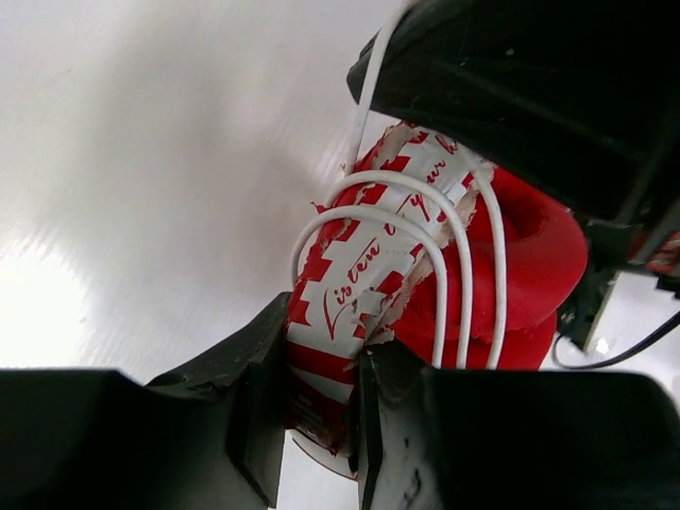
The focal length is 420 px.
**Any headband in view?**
Yes

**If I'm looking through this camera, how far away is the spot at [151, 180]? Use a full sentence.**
In this image, the depth of the spot at [151, 180] is roughly 0.215 m.

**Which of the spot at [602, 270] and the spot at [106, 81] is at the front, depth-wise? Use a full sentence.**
Out of the spot at [602, 270] and the spot at [106, 81], closest to the camera is the spot at [106, 81].

